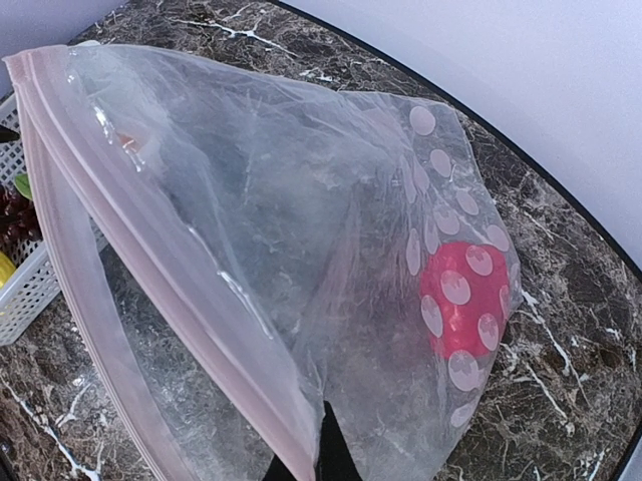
The depth of point (231, 52) is 43.3cm.
The depth of point (510, 231) is 32.4cm.
The depth of point (506, 194) is 34.1cm.
The depth of point (229, 212) is 31.7cm.
